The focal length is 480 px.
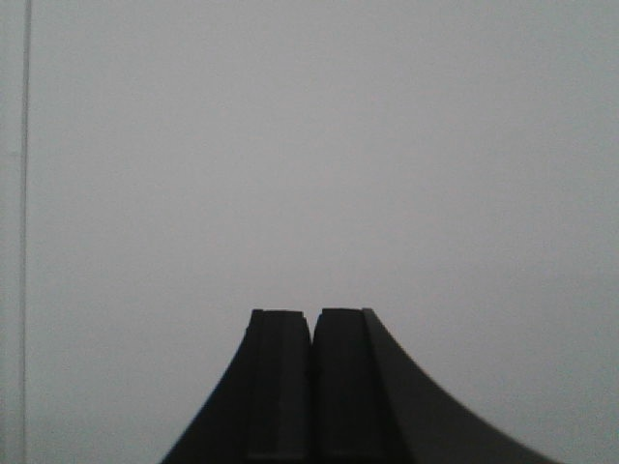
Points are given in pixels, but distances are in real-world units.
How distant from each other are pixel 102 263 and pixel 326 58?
0.509 meters

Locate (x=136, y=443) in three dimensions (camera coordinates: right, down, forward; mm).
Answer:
(-290, 381, 812)

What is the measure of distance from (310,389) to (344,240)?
736mm

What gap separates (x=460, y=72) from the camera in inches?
32.42

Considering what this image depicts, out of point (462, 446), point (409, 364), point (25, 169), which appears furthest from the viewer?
point (25, 169)

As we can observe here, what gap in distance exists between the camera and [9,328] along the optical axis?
0.789 metres

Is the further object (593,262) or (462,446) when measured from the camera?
(593,262)

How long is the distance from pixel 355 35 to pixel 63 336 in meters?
0.702

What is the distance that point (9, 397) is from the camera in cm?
79.3

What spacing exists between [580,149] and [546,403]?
0.447 meters

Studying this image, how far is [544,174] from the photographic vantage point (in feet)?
2.734

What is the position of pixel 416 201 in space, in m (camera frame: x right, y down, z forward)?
(0.184, -0.027, 0.823)

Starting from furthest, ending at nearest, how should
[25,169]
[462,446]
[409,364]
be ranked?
[25,169], [409,364], [462,446]

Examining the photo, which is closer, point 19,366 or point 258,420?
point 258,420

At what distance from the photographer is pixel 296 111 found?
2.664ft

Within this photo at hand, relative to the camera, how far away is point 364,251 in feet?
2.690

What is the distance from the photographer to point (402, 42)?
819mm

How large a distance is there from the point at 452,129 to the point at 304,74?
0.269m

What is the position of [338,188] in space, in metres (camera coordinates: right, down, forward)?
(0.049, -0.050, 0.816)

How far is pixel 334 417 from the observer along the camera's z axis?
79 millimetres

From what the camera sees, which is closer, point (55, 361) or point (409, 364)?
point (409, 364)

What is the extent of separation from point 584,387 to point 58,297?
35.91 inches

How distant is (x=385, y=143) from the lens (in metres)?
0.819
